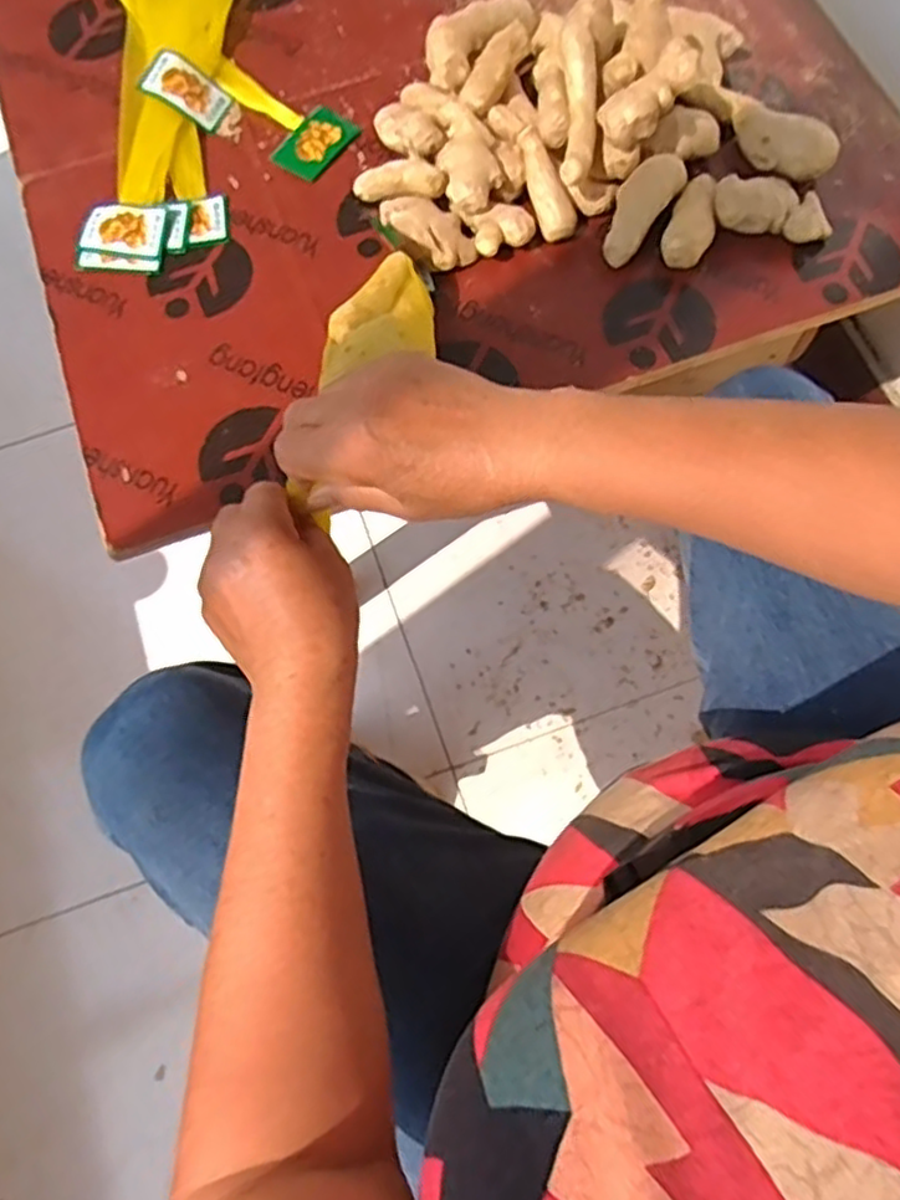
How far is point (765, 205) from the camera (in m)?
0.492
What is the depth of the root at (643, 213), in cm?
51.4
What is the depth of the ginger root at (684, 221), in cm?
51.2
